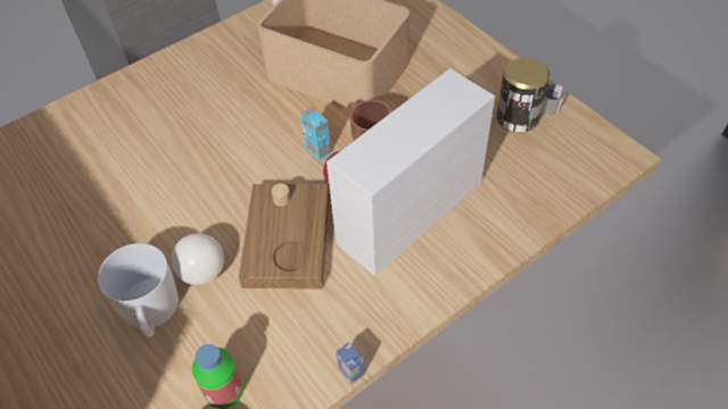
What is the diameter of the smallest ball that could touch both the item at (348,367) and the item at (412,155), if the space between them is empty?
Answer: 13.6 centimetres
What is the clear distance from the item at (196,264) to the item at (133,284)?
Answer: 0.6 centimetres
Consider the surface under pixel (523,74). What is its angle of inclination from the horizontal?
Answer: 0°
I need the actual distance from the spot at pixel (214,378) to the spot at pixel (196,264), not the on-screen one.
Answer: 18.9 centimetres
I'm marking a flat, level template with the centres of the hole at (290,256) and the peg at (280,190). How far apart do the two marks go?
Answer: 10.8 centimetres
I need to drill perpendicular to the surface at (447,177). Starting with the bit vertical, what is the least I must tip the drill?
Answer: 90°
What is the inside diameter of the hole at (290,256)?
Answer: 5.3 centimetres
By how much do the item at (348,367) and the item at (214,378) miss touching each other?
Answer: 12.8 centimetres
